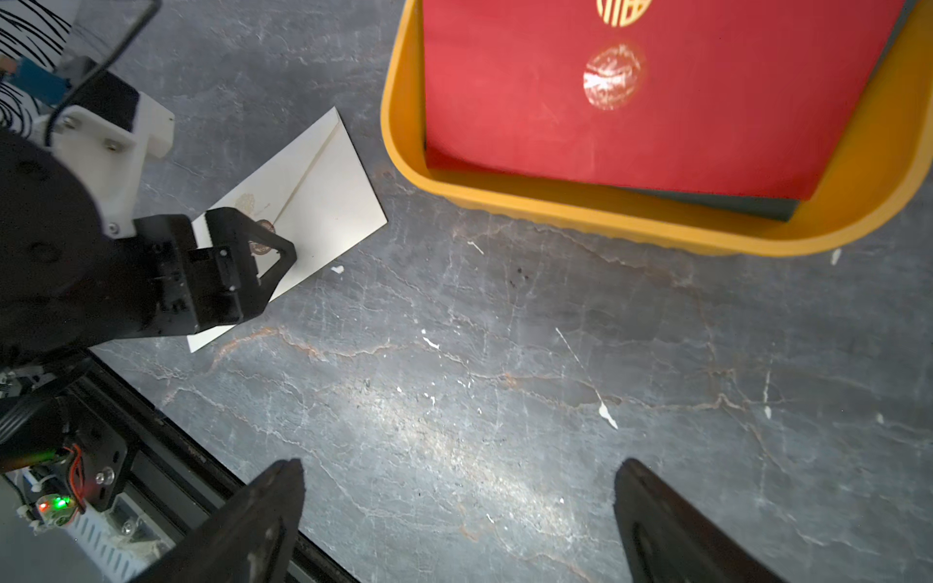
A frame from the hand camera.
(1) How far are you from the dark green envelope near (733, 204)? Measure from the fingertips.
Solution: Approximately 20.3 centimetres.
